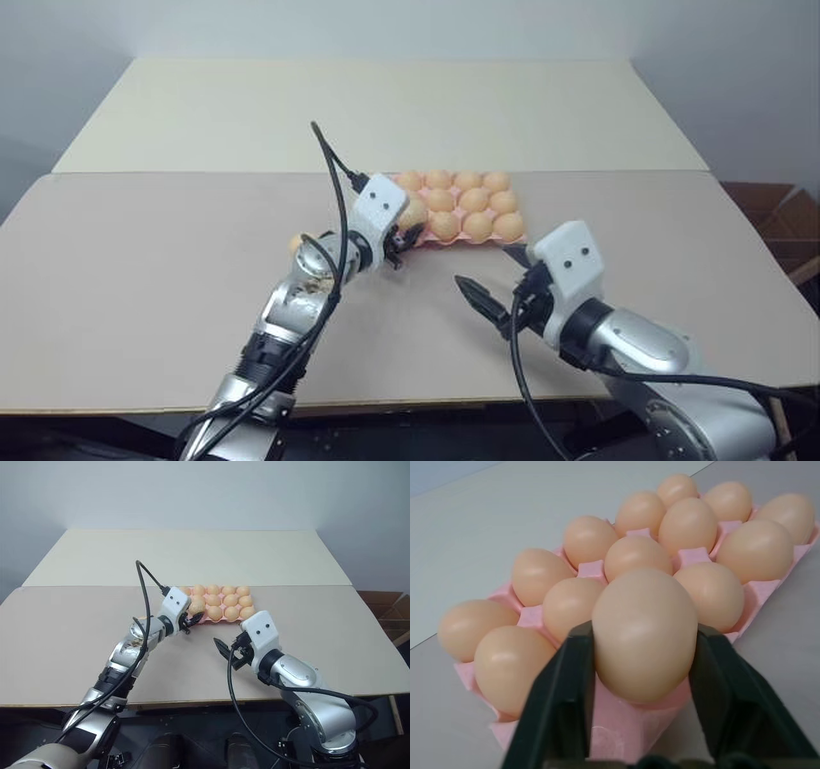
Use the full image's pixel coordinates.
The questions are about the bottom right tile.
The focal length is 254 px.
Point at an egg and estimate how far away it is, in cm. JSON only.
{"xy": [645, 634], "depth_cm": 7.7}
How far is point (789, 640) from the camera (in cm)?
15.0
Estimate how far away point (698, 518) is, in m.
0.17
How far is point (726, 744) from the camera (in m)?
0.07
